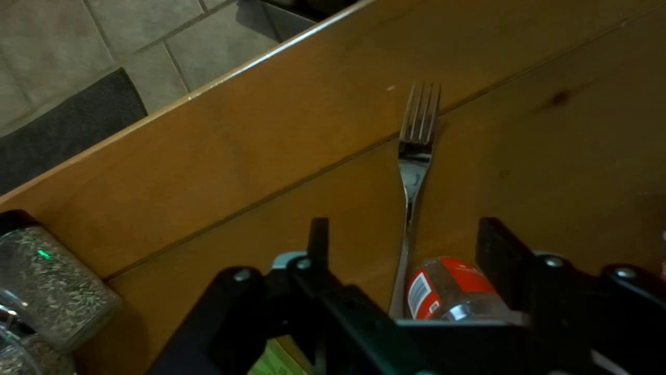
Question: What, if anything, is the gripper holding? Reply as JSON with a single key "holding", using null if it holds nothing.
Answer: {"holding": null}

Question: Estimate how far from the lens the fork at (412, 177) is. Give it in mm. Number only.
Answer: 248

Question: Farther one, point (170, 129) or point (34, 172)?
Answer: point (34, 172)

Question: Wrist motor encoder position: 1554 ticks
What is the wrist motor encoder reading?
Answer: 1554 ticks

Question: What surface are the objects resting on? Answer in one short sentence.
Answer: They are resting on a brown wooden tabletop.

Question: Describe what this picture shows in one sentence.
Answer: A black gripper with open fingers is above a wooden table with a silver fork, a clear container with a red and white label, and jars of dried flakes at the left, with a tiled floor beyond the table's edge.

